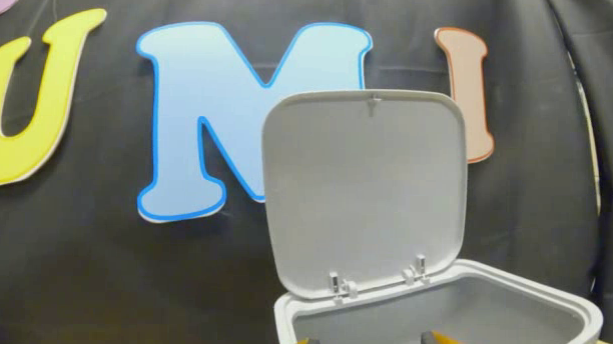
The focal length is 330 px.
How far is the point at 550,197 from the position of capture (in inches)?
23.80

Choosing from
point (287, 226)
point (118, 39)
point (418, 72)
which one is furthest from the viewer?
point (418, 72)

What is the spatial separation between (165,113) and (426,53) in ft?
1.661

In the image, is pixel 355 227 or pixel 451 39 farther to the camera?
pixel 451 39

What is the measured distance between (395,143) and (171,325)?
449 mm

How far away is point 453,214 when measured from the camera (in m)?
0.336

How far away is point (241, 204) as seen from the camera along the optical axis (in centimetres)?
46.1

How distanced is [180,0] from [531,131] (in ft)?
2.749

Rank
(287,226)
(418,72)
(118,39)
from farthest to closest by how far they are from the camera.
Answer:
(418,72), (118,39), (287,226)

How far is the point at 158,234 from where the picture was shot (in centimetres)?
43.2

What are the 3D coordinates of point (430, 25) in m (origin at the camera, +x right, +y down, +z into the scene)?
(0.252, -0.374, 0.599)

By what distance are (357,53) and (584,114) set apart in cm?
59.0

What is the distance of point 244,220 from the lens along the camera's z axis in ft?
1.507

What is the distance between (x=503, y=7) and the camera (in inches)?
26.62

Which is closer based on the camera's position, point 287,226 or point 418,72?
point 287,226

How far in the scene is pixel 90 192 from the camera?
41.4 cm

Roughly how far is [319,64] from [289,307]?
0.425m

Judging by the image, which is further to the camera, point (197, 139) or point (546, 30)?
point (546, 30)

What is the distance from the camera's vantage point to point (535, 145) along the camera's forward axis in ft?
2.086

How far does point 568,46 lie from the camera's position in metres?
0.582

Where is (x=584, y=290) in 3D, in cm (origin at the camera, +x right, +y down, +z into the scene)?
(64.4, 30.8, 49.1)

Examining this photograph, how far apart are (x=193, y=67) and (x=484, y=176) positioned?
2.000ft

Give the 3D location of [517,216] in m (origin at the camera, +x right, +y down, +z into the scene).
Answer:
(0.492, 0.112, 0.628)
